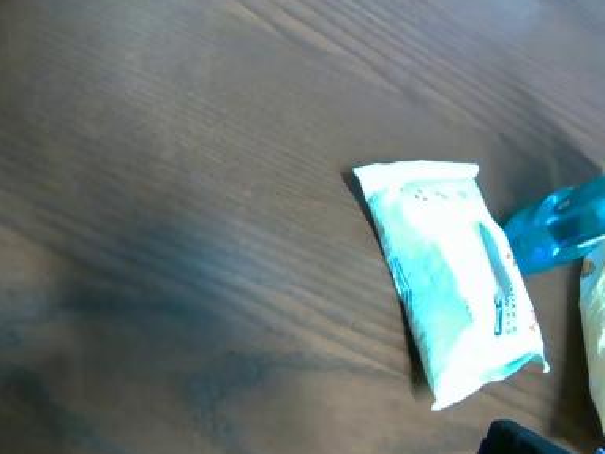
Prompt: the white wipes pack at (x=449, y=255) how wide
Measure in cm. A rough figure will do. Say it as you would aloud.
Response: Six centimetres

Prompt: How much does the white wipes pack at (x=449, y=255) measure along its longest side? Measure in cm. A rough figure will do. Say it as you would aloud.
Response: Twelve centimetres

